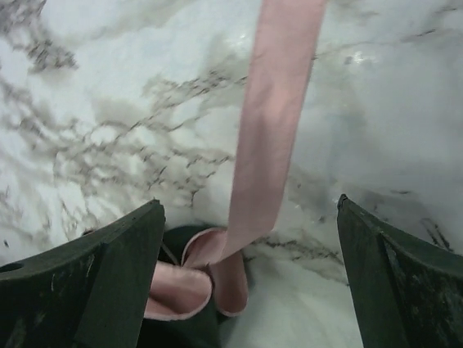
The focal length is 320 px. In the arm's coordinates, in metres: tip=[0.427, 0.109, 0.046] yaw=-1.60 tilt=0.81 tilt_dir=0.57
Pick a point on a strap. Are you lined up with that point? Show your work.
Strap: pixel (293, 6)
Going straight down, the gripper lands at: (281, 188)
Error right in the image ≈ 0.007 m
Error up in the image ≈ 0.089 m
Image right, in the arm's axes = (cos(yaw), sin(yaw)) = (cos(-1.60), sin(-1.60)) = (-0.029, -1.000)
Image up, in the arm's axes = (-sin(yaw), cos(yaw)) = (1.000, -0.029)
Move = error right × image right + error up × image up = 0.007 × (-0.029, -1.000) + 0.089 × (1.000, -0.029) = (0.089, -0.010) m
Target = tip + move = (0.427, 0.109) + (0.089, -0.010) = (0.516, 0.099) m
Distance to move = √(0.089² + (-0.010)²) = 0.090 m
Lined up (within 0.02 m)? 0.090 ≥ 0.02, so no
